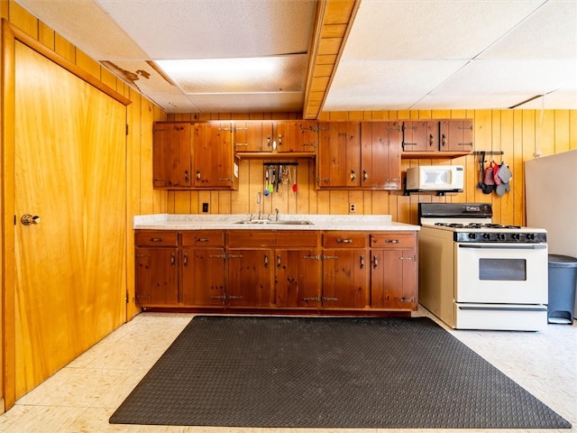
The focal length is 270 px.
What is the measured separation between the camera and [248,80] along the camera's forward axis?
257cm

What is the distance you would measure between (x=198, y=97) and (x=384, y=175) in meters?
2.20

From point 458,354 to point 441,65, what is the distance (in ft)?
7.61

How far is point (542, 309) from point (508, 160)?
1.81 m

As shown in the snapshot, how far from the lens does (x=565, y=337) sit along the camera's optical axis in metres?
2.34

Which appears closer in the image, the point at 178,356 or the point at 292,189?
the point at 178,356

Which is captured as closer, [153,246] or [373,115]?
[153,246]

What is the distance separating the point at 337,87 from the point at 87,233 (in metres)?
2.57

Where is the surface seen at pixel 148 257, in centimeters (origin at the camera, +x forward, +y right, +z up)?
(278, -143, -42)

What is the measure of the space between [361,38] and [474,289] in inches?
90.1

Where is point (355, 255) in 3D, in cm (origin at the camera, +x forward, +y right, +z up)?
(272, 67, -39)

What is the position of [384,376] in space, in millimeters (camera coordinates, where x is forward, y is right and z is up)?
(1797, 631, -1052)

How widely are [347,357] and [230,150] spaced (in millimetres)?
2318

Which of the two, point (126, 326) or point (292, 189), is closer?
point (126, 326)

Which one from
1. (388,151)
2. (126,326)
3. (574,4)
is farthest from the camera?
(388,151)

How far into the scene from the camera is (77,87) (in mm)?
2010

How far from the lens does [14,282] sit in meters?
1.58

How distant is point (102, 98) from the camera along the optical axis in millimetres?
2273

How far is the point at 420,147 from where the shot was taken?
9.91 feet

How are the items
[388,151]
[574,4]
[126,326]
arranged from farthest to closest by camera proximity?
1. [388,151]
2. [126,326]
3. [574,4]

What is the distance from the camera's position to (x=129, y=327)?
8.32 ft

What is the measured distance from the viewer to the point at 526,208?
327 centimetres

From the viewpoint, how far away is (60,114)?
1.87 metres
